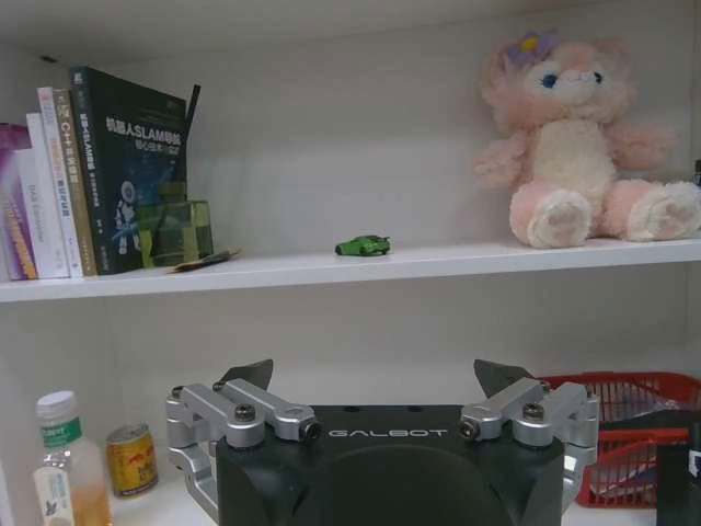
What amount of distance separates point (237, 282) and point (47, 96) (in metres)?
0.343

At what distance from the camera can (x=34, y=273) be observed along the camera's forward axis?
57.7cm

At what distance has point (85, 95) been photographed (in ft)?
1.728

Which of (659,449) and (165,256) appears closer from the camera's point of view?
(659,449)

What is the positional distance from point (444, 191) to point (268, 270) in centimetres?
33.2

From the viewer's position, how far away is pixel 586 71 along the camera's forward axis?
20.49 inches

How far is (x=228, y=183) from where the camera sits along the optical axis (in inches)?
28.16

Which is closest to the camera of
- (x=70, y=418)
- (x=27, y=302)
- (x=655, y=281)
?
(x=70, y=418)

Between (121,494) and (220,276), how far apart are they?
423mm

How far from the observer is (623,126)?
1.796 feet

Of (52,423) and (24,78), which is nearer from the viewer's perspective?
(52,423)

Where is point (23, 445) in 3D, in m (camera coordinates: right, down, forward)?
(-0.451, 0.243, 0.587)

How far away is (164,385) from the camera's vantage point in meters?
0.781

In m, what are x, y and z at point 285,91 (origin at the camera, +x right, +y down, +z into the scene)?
(-0.106, -0.282, 0.682)

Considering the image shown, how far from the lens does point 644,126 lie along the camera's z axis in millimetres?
535

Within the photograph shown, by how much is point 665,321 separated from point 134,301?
0.886 metres

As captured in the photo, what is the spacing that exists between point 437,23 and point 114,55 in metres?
0.499

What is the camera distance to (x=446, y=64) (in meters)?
0.648

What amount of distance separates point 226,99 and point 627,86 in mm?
580

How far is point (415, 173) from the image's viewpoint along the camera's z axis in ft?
2.222

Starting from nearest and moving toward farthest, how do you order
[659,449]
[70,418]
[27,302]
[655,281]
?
[659,449]
[70,418]
[27,302]
[655,281]

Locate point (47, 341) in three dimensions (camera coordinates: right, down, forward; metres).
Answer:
(-0.454, 0.108, 0.637)
